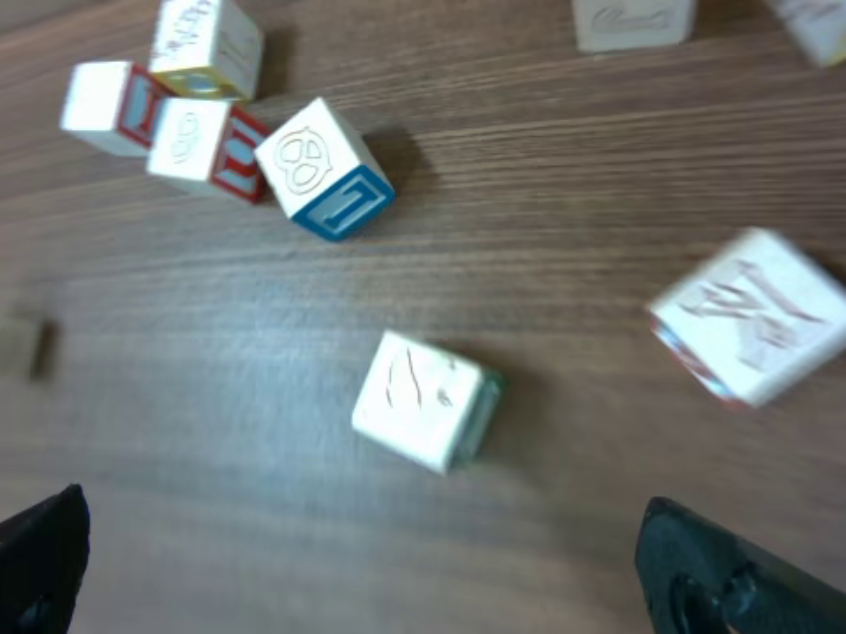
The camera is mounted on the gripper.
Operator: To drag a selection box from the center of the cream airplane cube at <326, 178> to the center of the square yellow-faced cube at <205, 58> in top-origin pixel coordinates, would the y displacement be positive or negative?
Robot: negative
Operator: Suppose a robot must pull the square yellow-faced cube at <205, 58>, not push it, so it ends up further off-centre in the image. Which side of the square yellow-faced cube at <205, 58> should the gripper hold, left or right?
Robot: left
